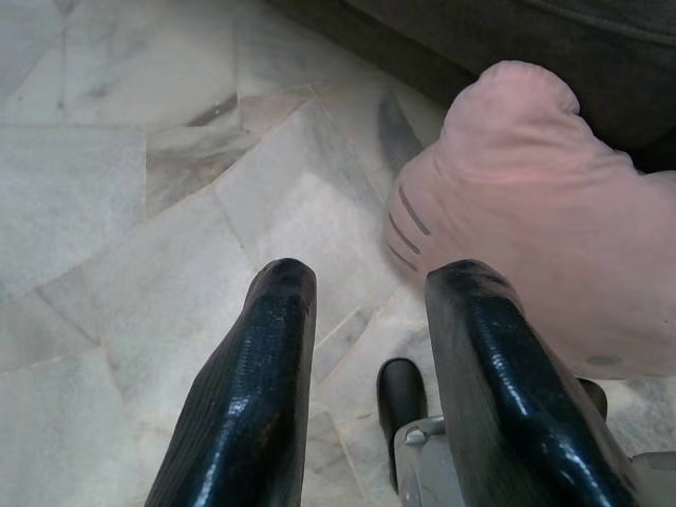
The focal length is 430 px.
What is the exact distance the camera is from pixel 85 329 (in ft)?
2.26

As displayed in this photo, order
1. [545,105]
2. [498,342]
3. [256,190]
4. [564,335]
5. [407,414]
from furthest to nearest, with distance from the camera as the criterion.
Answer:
[256,190]
[407,414]
[564,335]
[545,105]
[498,342]

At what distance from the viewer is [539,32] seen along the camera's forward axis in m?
0.34

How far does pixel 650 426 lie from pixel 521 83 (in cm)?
55.5

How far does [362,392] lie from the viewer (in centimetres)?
64.1

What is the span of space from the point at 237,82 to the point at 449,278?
778 mm

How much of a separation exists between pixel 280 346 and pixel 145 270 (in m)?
0.70

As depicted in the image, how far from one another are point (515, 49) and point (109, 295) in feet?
2.19

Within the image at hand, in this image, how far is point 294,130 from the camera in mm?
737

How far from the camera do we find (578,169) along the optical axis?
1.245ft

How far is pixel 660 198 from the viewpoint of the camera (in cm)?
37.7

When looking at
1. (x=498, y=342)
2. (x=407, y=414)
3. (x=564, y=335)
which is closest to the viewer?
(x=498, y=342)

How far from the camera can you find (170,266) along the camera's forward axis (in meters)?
0.70

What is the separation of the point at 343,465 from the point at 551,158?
49.9cm

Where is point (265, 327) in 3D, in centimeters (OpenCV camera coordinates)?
(-1.1, 1.2, 6.6)

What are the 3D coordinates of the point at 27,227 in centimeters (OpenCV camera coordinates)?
(-53.4, -4.0, 73.2)

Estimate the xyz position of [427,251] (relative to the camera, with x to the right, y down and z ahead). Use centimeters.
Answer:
(10.5, 0.1, 51.9)

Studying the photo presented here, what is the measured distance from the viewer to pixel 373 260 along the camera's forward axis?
676 mm

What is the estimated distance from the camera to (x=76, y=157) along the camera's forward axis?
0.76 meters

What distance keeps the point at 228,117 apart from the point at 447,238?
473mm

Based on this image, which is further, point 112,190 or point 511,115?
point 112,190

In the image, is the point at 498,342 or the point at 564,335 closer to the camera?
the point at 498,342

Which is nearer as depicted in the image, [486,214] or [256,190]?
[486,214]
